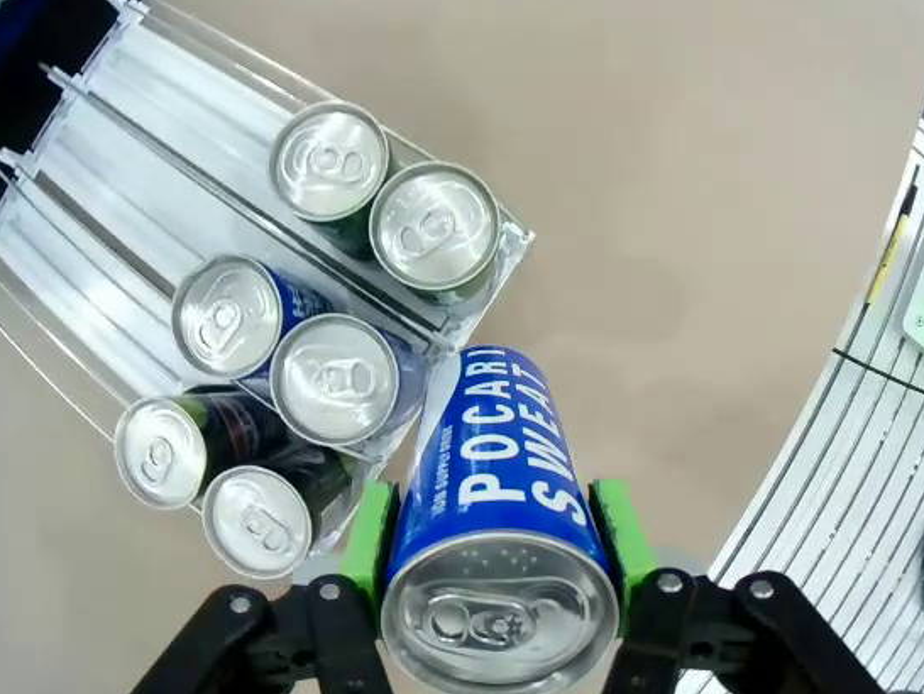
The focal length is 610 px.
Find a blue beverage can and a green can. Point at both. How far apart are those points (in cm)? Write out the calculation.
Blue beverage can: pixel (234, 307), depth ≈ 23.2 cm
Green can: pixel (434, 224), depth ≈ 23.8 cm
Difference in the image plane ≈ 8.8 cm
Depth difference = 23.8 - 23.2 = 0.6 cm
Total distance = √(difference in the image plane² + depth difference²) = √(8.8² + 0.6²) = 8.8 cm
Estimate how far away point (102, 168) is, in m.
0.372
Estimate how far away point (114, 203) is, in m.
0.370
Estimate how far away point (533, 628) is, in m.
0.110
